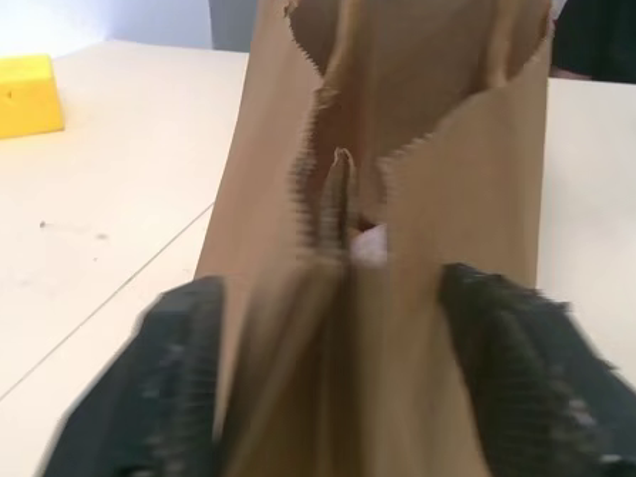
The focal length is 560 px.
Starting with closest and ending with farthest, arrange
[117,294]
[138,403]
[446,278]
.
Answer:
[138,403] < [446,278] < [117,294]

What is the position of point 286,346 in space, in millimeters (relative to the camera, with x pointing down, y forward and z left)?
(15, 79, 4)

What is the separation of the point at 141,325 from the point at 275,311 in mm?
18

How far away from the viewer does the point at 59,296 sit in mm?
291

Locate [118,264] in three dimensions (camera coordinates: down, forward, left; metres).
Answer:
(0.015, 0.317, 0.114)

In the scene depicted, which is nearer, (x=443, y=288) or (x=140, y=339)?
(x=140, y=339)

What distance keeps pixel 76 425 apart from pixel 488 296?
5.8 cm

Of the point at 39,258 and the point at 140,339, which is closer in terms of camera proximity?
the point at 140,339

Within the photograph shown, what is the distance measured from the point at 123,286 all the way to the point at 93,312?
0.024 metres

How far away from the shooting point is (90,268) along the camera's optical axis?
31.3 centimetres

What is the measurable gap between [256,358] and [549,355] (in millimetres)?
38

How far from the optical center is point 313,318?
7.9 centimetres

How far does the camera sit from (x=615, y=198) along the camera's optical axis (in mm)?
378

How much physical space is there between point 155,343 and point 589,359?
5.4 cm

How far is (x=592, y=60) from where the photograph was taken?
985mm

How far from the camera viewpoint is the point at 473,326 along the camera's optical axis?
8.6 centimetres

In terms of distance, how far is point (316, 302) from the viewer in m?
0.078

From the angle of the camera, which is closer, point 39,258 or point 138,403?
point 138,403

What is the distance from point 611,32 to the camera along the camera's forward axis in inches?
37.73

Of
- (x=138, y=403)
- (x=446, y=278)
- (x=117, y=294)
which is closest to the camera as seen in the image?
(x=138, y=403)

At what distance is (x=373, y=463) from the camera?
9.2 centimetres

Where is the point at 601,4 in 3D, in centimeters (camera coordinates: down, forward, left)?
(-39.0, 95.7, -47.2)

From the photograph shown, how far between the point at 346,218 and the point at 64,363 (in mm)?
213
